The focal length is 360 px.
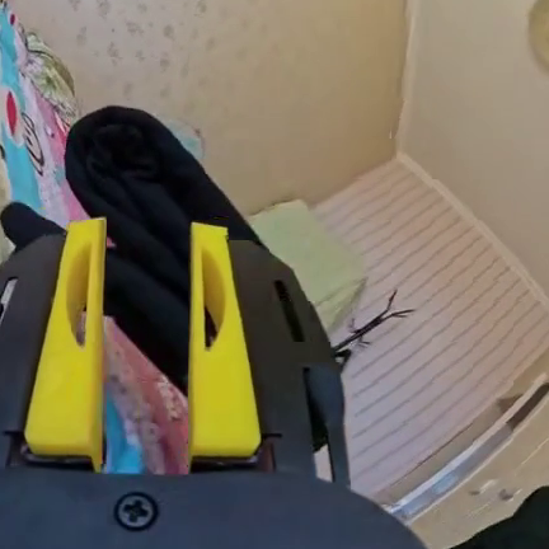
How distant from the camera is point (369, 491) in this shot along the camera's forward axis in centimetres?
207.0

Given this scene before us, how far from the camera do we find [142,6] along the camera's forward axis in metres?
1.13

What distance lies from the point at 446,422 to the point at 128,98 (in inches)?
104.13

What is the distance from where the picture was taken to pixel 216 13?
1331 millimetres

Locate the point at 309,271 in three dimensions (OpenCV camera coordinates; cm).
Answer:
(22.2, -1.7, 229.3)

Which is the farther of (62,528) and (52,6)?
(52,6)

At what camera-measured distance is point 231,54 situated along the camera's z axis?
5.007 feet

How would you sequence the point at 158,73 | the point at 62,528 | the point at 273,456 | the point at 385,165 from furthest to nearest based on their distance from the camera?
the point at 385,165 > the point at 158,73 > the point at 273,456 > the point at 62,528

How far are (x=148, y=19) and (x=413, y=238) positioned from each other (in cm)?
229.4

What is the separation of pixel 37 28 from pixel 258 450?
5.069 feet

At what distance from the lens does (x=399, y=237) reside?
8.842 feet

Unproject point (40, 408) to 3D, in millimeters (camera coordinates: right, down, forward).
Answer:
(-45, 29, 59)

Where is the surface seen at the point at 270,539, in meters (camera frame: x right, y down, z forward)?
(0.003, 0.042, 0.050)

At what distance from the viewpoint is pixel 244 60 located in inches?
62.69

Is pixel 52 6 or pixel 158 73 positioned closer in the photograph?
pixel 52 6

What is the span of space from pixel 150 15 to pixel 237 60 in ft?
1.66

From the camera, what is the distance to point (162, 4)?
1.17 m

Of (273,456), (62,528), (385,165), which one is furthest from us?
(385,165)

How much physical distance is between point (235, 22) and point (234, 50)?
0.462ft

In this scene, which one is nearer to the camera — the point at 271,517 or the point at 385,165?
the point at 271,517

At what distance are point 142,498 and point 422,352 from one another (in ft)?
8.54

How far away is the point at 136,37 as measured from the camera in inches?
47.50

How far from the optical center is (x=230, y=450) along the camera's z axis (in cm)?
6.7
